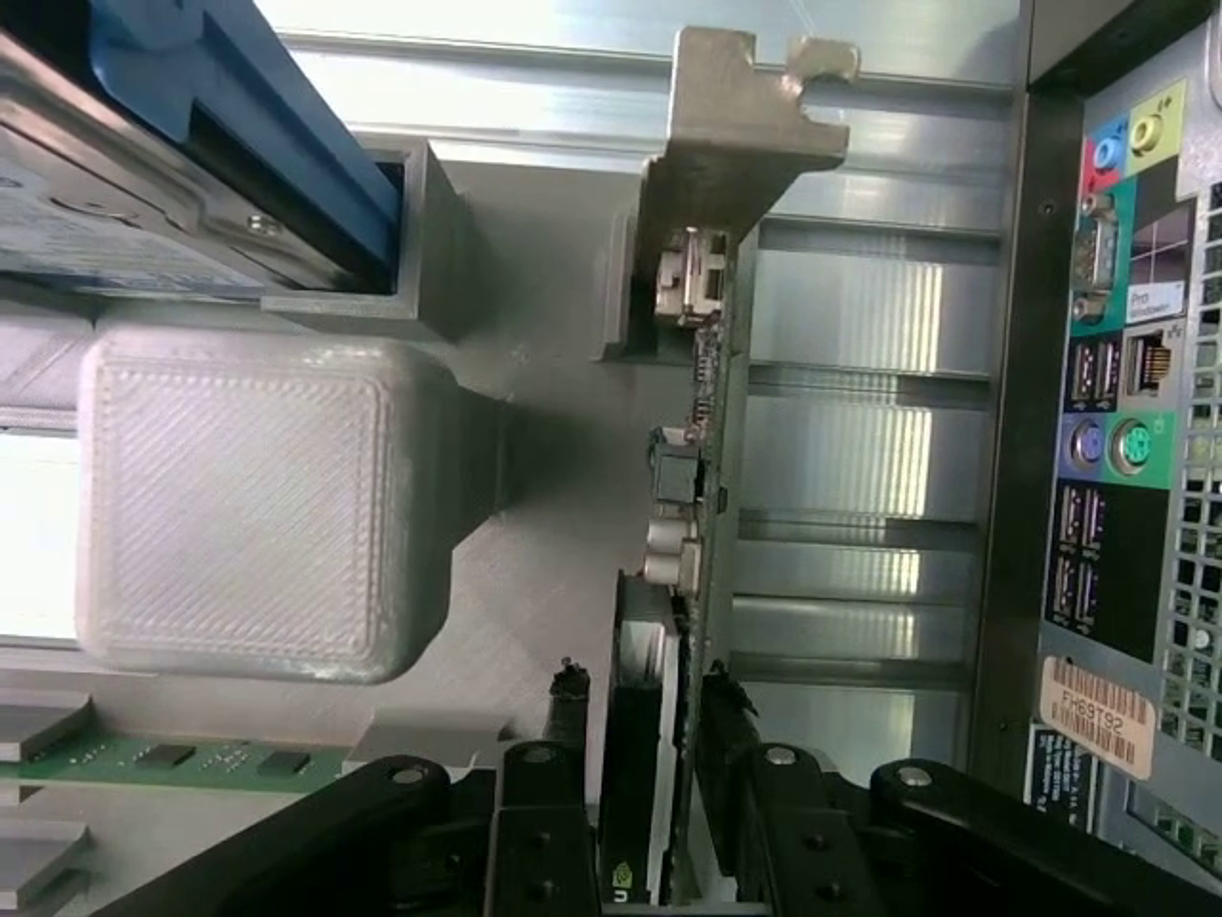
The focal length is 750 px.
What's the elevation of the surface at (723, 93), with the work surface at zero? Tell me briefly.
The surface at (723, 93) is 0.123 m above the work surface.

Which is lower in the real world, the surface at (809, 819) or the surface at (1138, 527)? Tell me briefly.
Of the surface at (809, 819) and the surface at (1138, 527), the surface at (1138, 527) is lower.

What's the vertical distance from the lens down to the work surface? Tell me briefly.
The lens's height over the work surface is 0.201 m.

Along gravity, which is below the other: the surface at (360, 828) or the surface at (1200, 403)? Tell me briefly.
Of the surface at (360, 828) and the surface at (1200, 403), the surface at (1200, 403) is lower.

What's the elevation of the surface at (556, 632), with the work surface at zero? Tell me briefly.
The surface at (556, 632) is 0.000 m above the work surface.

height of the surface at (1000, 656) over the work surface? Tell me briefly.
Relative to the work surface, the height of the surface at (1000, 656) is 0.016 m.

